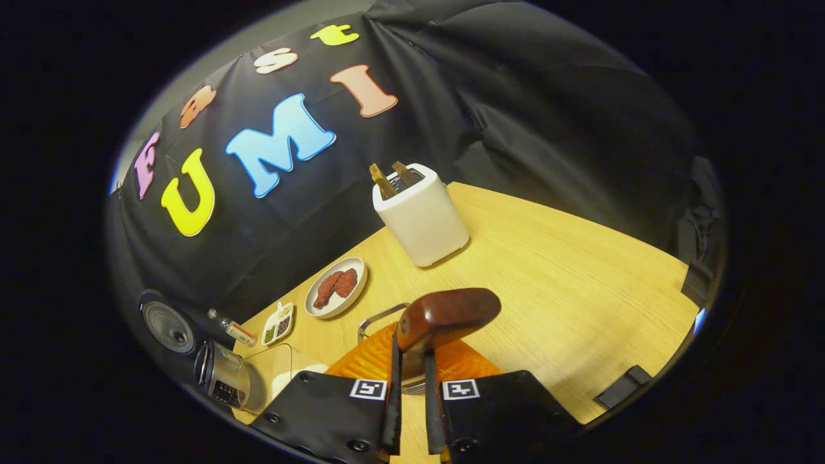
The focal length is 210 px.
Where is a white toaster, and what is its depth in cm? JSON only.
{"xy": [423, 216], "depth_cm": 31.8}
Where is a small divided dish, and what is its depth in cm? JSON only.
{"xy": [278, 323], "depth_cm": 47.0}
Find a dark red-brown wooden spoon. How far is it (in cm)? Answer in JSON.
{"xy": [448, 314], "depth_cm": 6.9}
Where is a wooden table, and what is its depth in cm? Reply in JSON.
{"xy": [580, 283], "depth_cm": 19.0}
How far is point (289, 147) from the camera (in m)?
0.582
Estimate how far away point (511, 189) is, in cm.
73.1
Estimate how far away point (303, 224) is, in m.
0.684
